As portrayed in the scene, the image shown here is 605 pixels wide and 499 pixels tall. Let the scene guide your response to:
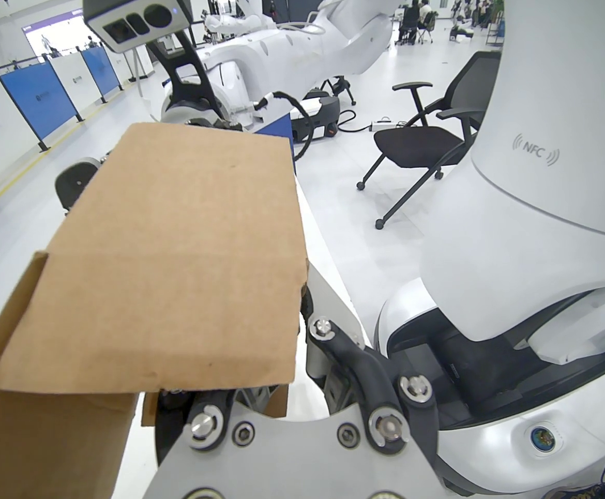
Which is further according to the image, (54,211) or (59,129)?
(59,129)

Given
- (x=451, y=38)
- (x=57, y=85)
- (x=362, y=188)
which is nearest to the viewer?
(x=362, y=188)

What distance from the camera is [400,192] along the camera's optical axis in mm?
1787

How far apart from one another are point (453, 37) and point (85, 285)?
24.720 feet

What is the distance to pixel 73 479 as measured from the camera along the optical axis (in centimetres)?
6.5

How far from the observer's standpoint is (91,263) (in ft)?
0.232

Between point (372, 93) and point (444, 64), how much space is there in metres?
2.009

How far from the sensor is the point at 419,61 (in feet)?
15.415

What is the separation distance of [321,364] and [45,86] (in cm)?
567.4

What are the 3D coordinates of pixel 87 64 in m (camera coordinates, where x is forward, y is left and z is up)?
(4.213, 3.952, 3.415)

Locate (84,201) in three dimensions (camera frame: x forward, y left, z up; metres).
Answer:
(0.085, 0.079, 0.018)

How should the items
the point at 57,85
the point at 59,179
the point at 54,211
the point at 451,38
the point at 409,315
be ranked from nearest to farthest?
the point at 59,179
the point at 409,315
the point at 54,211
the point at 57,85
the point at 451,38

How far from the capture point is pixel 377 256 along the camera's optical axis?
1351 mm

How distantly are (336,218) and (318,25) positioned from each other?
1282 millimetres

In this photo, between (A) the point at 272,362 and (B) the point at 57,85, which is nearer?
(A) the point at 272,362

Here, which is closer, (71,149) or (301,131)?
(301,131)

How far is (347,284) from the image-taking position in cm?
122.6

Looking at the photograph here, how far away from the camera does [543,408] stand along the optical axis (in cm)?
48.3

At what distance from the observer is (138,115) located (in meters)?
4.012

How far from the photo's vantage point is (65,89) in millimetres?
3737

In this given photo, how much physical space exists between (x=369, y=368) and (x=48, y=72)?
5852 mm

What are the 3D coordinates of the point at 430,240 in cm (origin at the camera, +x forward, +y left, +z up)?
(33.5, -17.2, 1.2)

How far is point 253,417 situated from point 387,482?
0.033 m
